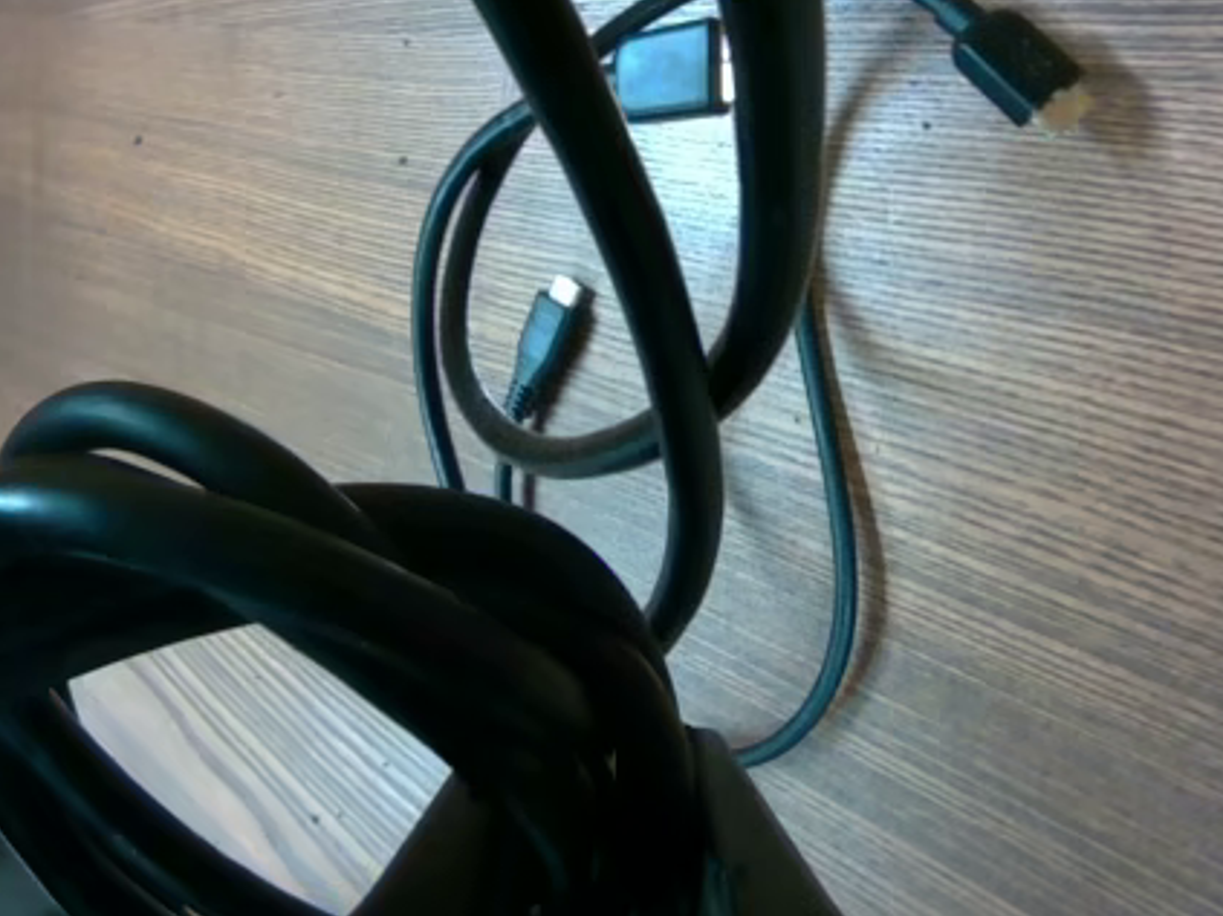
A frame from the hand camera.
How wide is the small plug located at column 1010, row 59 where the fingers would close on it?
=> 1.7 cm
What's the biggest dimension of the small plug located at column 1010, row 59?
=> 3.0 cm
